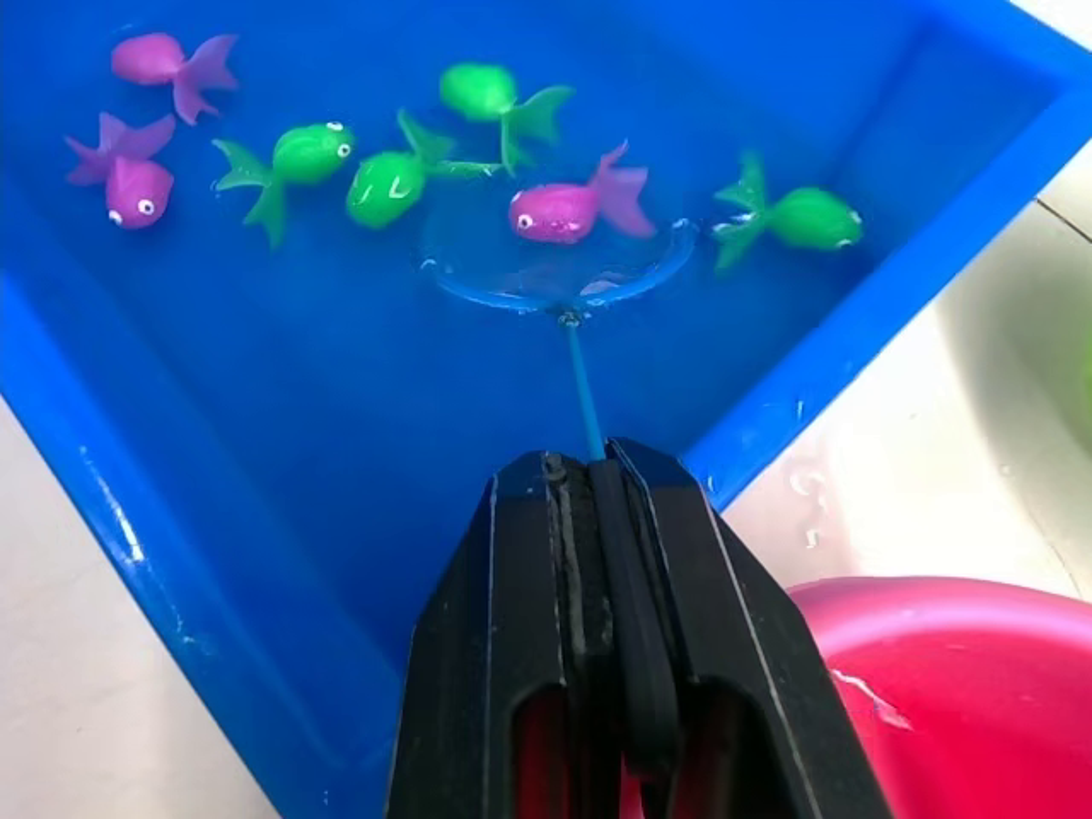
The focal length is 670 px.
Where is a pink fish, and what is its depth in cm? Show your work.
Position in the image: (145, 60)
Edge pixels: (119, 75), (236, 81)
Span in the image = √((236 - 119)² + (81 - 75)²) = 117 px
Real span ≈ 3.2 cm
Depth = focal length · real span / span in the image = 670 · 3.2 / 117 = 18.3 cm
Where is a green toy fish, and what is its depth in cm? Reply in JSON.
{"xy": [813, 220], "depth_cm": 17.9}
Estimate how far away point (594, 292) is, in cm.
17.3
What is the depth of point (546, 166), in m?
0.190
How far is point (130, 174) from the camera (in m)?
0.174
